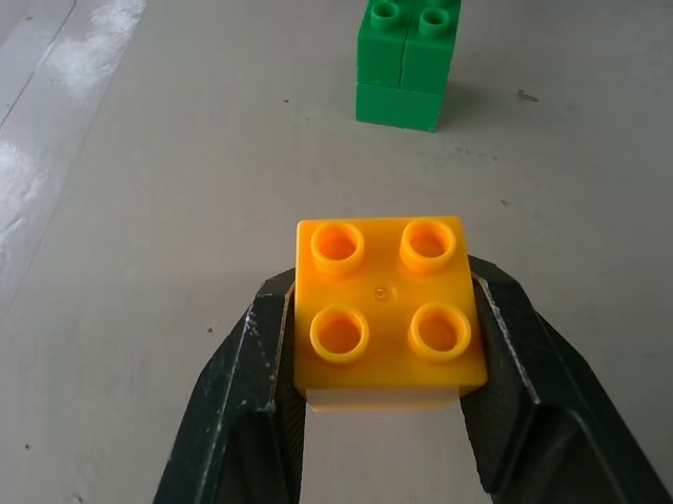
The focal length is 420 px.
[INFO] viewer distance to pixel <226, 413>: 5.9 cm
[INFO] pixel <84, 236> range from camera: 15.1 cm
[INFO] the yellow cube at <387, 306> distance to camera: 7.6 cm
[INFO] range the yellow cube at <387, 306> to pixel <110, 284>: 10.9 cm
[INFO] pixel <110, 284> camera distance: 14.1 cm
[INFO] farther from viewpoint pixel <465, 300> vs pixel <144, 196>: Pixel <144, 196>
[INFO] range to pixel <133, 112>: 17.7 cm
